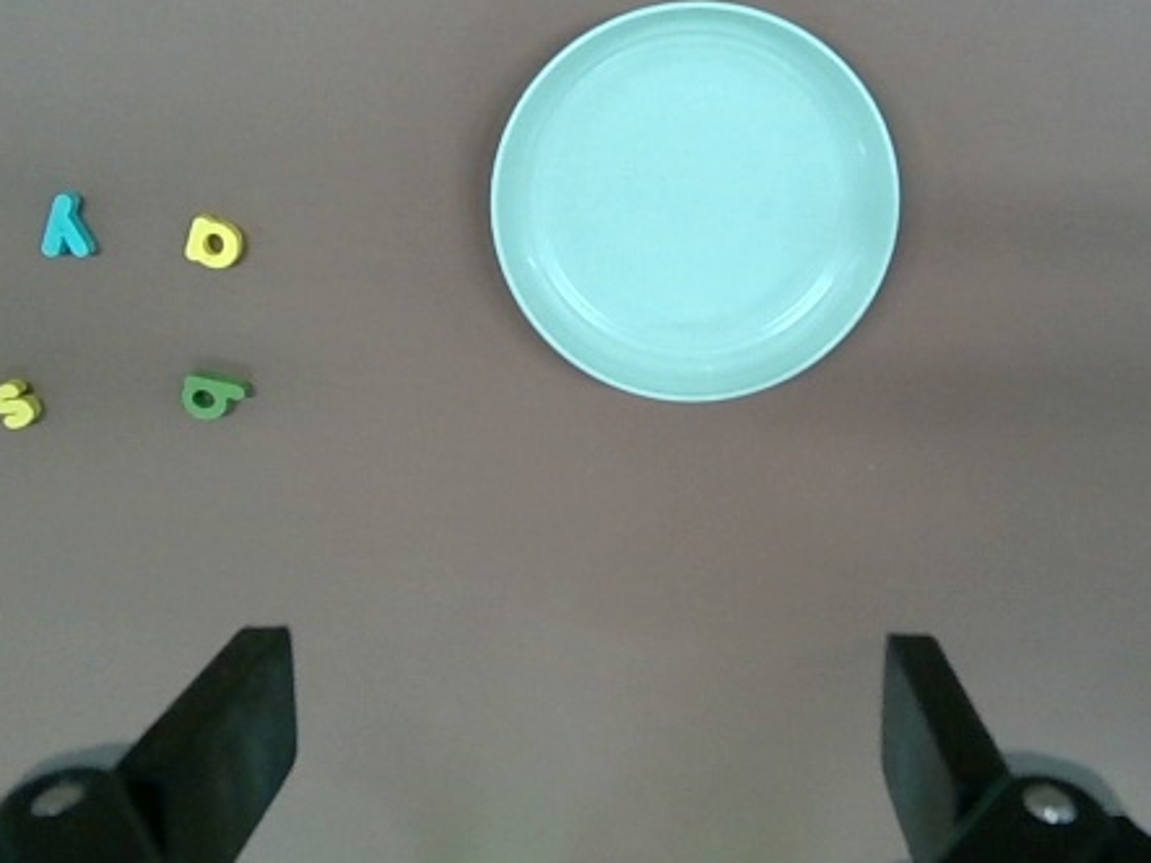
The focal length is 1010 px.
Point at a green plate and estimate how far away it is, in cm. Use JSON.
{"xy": [695, 201], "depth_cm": 51.0}
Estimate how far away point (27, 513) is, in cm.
56.3
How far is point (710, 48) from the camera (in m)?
0.482
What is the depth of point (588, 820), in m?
0.633
